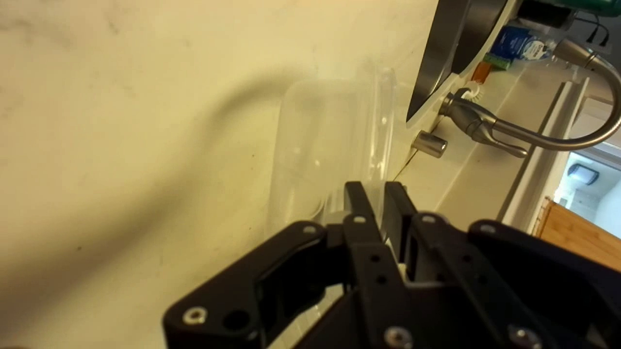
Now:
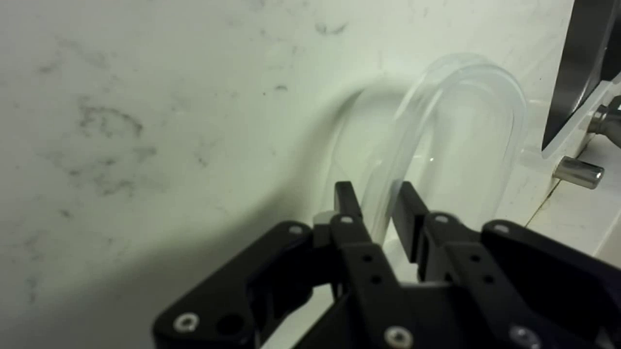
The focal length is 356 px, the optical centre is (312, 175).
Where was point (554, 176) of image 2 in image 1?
[412, 146]
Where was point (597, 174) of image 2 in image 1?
[443, 146]
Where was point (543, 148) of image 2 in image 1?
[407, 121]
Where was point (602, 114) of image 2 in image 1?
[450, 100]
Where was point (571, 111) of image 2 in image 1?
[429, 94]
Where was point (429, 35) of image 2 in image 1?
out of view
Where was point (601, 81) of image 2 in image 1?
[451, 73]
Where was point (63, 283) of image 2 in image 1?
out of view
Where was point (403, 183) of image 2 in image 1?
moved
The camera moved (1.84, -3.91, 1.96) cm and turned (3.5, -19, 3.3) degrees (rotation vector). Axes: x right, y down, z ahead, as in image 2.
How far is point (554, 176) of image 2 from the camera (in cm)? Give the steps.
Same point in image 1: (412, 146)
Lens distortion: small
Corrected for the turn = (412, 146) rotated by (-3.5, 19, -3.3) degrees = (556, 155)
Shift in y = 155 − 176 = -21 px
Pixels from centre = 155 − 175 = -20 px
Depth = (focal length × move down − pixels from centre × move ahead) ÷ shift = (356 × (-3.91) − (-20) × 1.96) ÷ (-21) = (-1391.96 − (-39.2)) ÷ (-21) = -1352.76 ÷ (-21) = 64.4 cm
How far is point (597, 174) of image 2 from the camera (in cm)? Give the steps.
Same point in image 1: (443, 146)
Lens distortion: small
Corrected for the turn = (443, 146) rotated by (-3.5, 19, -3.3) degrees = (599, 151)
Shift in y = 151 − 174 = -23 px
Pixels from centre = 151 − 175 = -24 px
Depth = (focal length × move down − pixels from centre × move ahead) ÷ shift = (356 × (-3.91) − (-24) × 1.96) ÷ (-23) = (-1391.96 − (-47.04)) ÷ (-23) = -1344.92 ÷ (-23) = 58.5 cm
